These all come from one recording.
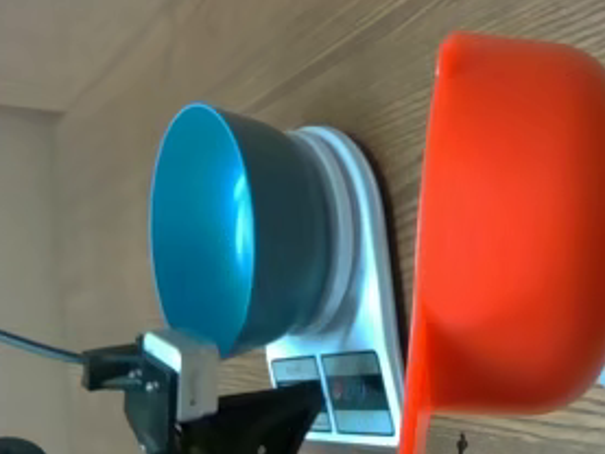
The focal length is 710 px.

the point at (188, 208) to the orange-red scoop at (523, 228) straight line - 0.47 meters
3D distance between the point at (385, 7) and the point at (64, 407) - 0.92 meters
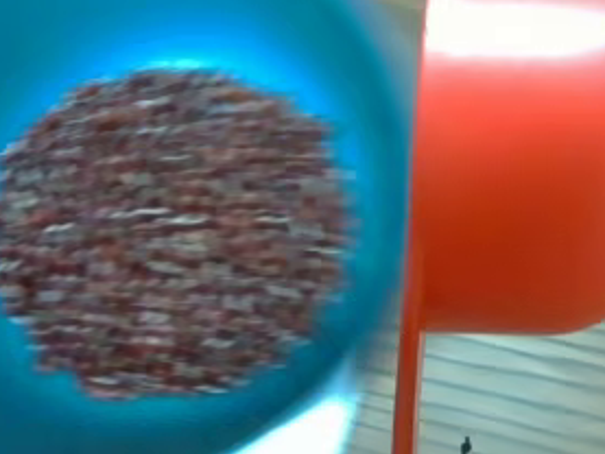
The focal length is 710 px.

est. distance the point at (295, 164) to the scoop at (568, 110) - 0.17 meters
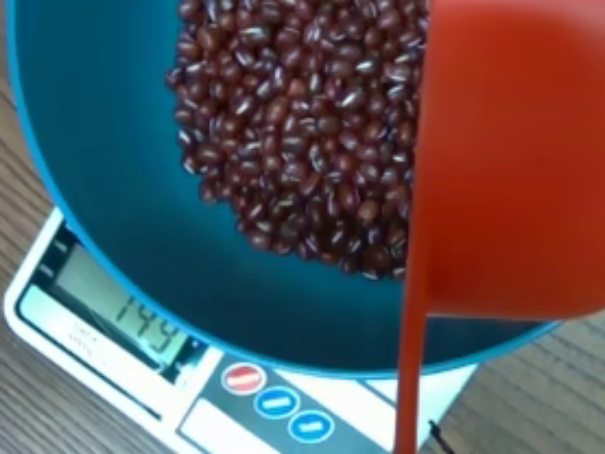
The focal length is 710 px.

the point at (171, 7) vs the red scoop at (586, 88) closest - the red scoop at (586, 88)
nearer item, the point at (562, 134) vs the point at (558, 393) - the point at (562, 134)
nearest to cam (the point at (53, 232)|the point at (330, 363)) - the point at (330, 363)
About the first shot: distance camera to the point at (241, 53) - 0.65 meters
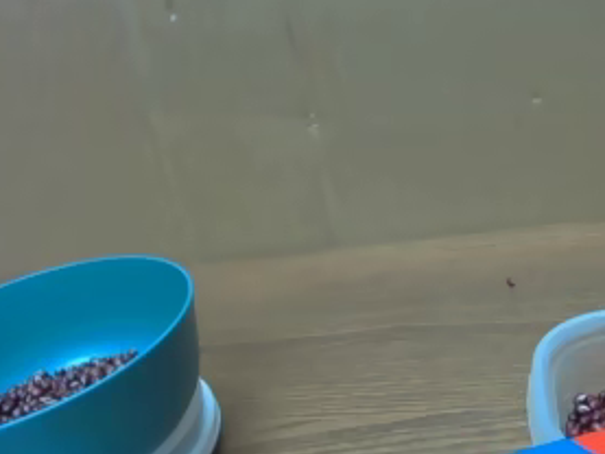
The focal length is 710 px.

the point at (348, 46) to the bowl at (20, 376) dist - 0.34 meters
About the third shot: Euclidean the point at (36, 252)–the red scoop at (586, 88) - 0.23 meters
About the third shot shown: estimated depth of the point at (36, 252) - 0.27 meters
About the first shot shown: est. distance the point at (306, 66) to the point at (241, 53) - 0.11 meters
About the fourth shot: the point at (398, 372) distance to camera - 0.45 meters
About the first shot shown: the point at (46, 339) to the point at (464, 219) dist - 1.17 meters
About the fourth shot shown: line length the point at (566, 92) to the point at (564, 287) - 0.17 meters
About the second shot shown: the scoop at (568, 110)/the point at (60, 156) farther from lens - the point at (60, 156)
